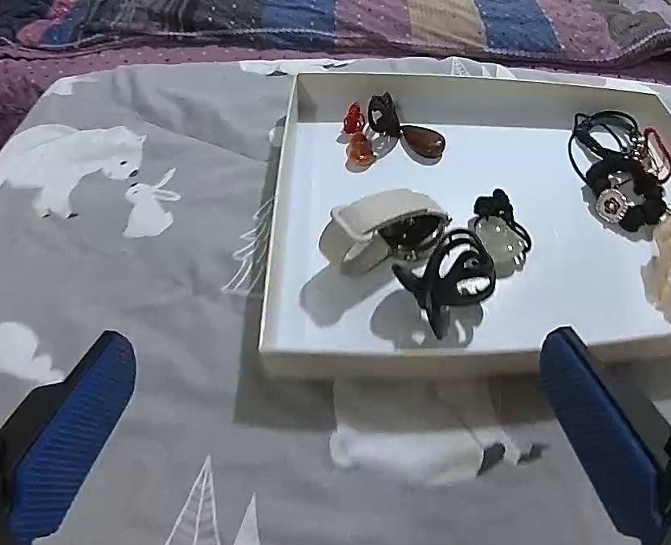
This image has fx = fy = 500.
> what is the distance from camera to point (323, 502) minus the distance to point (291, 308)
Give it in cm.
-6.3
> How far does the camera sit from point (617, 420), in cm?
7.8
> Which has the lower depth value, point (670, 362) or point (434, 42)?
point (670, 362)
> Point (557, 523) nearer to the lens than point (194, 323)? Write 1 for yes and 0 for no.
1
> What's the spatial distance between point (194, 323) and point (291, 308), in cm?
5.5
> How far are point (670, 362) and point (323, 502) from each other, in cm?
21.4
